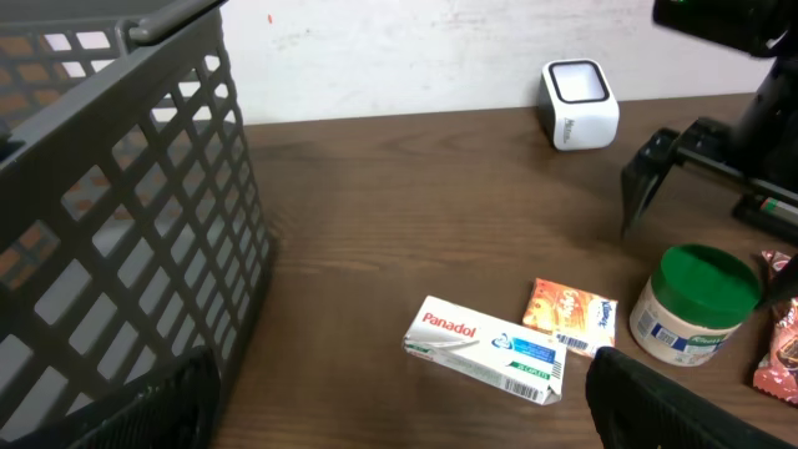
1. If the camera rolled a full turn around its lens axis, which side of the image would the rounded labelled container at (700, 297) be on, left or right?
(A) right
(B) left
A
2. If the hand sits mid-frame, which side of it, right or left, has more room to spare because of the white cube scanner?
(A) left
(B) right
A
3. Suppose two copies of the rounded labelled container at (700, 297) slid sideways at the same speed in opposite directions. Which way, left or right, is the one that exits the photo first going?
(A) left
(B) right
B
